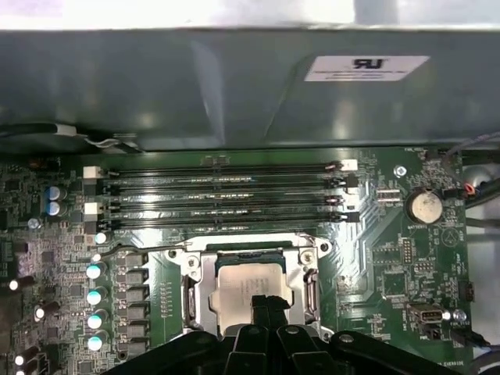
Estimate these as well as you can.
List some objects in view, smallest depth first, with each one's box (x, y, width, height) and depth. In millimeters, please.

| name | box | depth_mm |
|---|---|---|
| black cable | [0, 122, 141, 31] | 132 |
| cylindrical capacitor | [9, 276, 26, 15] | 175 |
| cylindrical capacitor | [14, 345, 26, 21] | 176 |
| cylindrical capacitor | [88, 330, 21, 22] | 177 |
| cylindrical capacitor | [88, 309, 21, 21] | 178 |
| cylindrical capacitor | [87, 287, 20, 18] | 178 |
| cylindrical capacitor | [46, 202, 21, 14] | 179 |
| cylindrical capacitor | [86, 262, 21, 18] | 179 |
| cylindrical capacitor | [45, 186, 22, 15] | 179 |
| cylindrical capacitor | [34, 301, 26, 19] | 179 |
| cylindrical capacitor | [95, 232, 16, 13] | 180 |
| metal USB port | [408, 303, 34, 21] | 187 |
| black memory slot | [112, 214, 218, 15] | 193 |
| black memory slot | [116, 196, 209, 16] | 194 |
| black memory slot | [114, 163, 213, 15] | 194 |
| green motherboard | [0, 148, 473, 226] | 198 |
| black cable | [442, 131, 58, 53] | 201 |
| black cable | [466, 217, 34, 12] | 217 |

